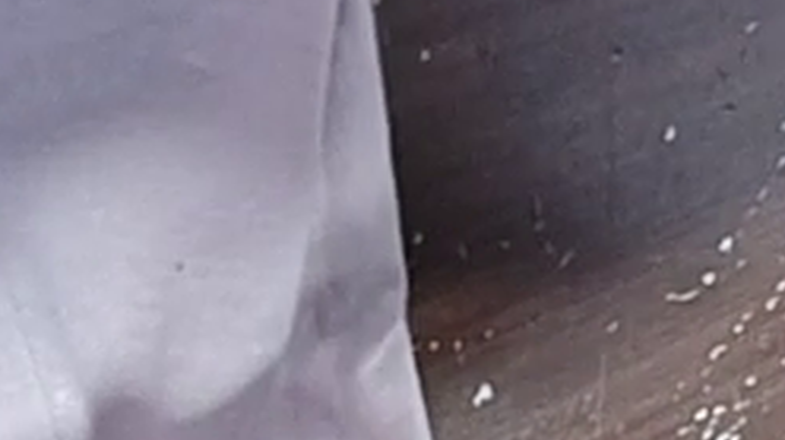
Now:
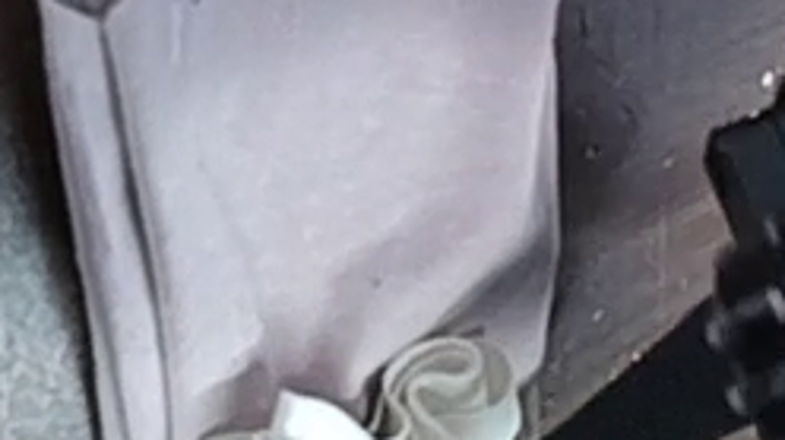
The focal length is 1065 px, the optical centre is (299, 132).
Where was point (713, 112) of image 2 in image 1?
[661, 280]
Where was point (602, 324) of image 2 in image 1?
out of view
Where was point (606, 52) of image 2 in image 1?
[555, 233]
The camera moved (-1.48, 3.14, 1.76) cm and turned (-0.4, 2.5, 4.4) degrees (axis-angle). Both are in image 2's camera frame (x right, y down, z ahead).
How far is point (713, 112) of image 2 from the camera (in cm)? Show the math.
Match in image 1: (661, 280)
Lens distortion: too large to triangulate
Depth ≈ 22.8 cm
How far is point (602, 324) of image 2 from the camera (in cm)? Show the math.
Match in image 1: out of view, so can't triangulate
Depth ≈ 21.5 cm
